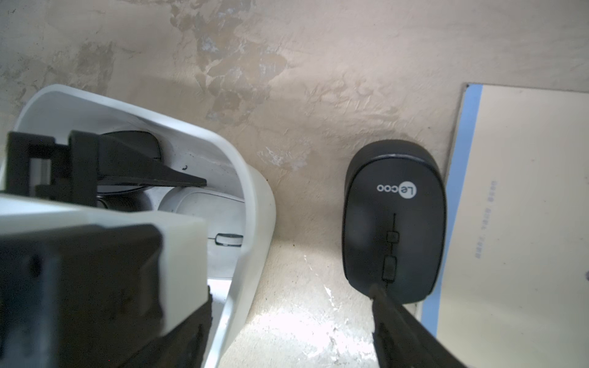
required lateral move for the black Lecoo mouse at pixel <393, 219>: right
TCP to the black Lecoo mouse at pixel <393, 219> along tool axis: 0.038 m
